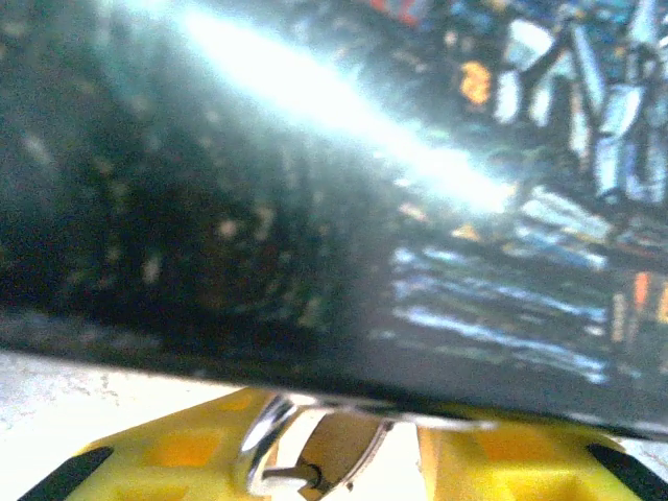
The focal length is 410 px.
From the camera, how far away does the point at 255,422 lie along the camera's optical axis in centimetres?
7.1

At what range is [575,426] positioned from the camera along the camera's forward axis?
0.203ft

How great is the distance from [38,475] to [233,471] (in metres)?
0.066

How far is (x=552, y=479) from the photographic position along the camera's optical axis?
0.057m

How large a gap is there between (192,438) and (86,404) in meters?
0.042

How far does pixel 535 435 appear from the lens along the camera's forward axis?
0.216ft

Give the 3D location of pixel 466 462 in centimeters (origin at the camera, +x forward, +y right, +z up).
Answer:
(5.8, 1.8, -3.0)

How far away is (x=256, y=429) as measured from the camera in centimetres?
6.9

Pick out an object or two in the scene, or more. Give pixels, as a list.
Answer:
- painted box (470,209)
- padlock (339,454)

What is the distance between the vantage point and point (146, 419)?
100 millimetres

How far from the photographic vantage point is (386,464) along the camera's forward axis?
0.406 ft

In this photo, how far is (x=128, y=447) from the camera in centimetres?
6.4

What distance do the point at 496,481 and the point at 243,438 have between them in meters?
0.038

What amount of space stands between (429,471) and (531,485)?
2.0 cm

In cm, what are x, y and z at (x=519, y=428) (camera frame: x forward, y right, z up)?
(6.9, 3.1, -3.0)
